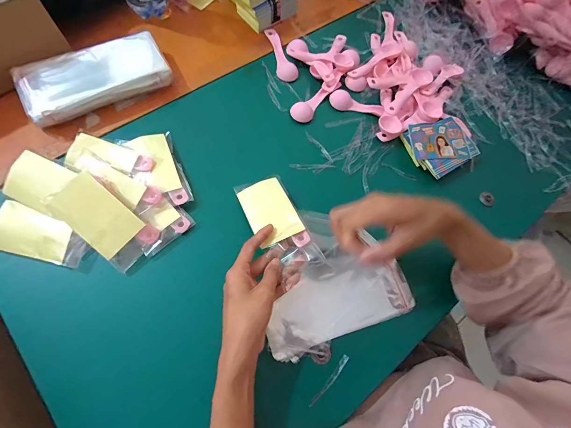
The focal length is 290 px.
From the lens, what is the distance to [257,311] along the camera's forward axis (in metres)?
0.283

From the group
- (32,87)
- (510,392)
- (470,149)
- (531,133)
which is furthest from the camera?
(531,133)

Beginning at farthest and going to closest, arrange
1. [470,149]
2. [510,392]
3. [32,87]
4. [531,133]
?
[531,133] → [470,149] → [32,87] → [510,392]

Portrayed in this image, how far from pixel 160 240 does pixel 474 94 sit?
56.1 centimetres

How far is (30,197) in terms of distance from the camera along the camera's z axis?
34.9 centimetres

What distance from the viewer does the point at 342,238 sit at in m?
0.283

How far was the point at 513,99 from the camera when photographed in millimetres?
511

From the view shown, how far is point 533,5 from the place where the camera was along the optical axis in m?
0.456

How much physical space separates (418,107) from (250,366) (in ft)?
1.439

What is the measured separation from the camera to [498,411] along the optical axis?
0.233 meters

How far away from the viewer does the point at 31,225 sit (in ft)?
1.145

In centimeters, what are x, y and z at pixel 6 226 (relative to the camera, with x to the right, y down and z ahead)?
(-32.9, 1.5, 34.5)

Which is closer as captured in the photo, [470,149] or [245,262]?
[245,262]

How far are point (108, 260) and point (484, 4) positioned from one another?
0.725m

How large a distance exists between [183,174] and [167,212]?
0.057 m

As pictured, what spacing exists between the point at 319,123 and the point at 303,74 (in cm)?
9.3

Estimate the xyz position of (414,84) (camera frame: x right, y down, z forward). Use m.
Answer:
(0.207, -0.208, 0.470)

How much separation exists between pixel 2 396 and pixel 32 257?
16.0 cm

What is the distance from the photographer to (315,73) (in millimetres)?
481

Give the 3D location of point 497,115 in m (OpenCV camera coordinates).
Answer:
(0.363, -0.169, 0.501)

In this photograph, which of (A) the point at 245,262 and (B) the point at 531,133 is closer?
(A) the point at 245,262

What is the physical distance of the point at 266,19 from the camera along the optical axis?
1.629 ft

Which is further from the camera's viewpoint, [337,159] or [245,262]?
[337,159]
